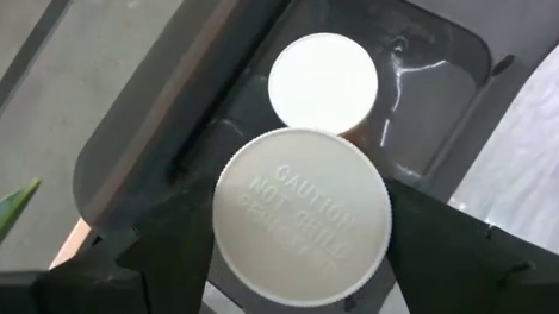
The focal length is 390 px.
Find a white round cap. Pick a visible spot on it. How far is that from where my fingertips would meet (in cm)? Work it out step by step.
Where the fingertips would meet: at (299, 193), depth ≈ 11.0 cm
White round cap: at (300, 209), depth ≈ 9.8 cm
Forward = object depth − fingertip depth = 9.8 − 11.0 = -1.2 cm
Right of the fingertips ≈ -0.1 cm
Down from the fingertips ≈ 0.2 cm
Straight-line distance = √(forward² + right² + down²) = √((-1.2)² + (-0.1)² + 0.2²) = 1.2 cm
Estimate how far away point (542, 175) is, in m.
0.194
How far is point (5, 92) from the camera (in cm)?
142.7
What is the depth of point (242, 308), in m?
0.166
